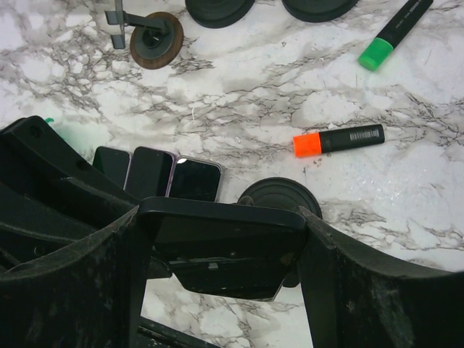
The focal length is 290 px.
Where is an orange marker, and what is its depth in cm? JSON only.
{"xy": [313, 144], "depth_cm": 34.8}
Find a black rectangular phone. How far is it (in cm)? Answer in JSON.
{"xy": [112, 162], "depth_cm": 43.7}
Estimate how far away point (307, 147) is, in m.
0.350
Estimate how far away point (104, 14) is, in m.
0.490
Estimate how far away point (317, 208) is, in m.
0.345
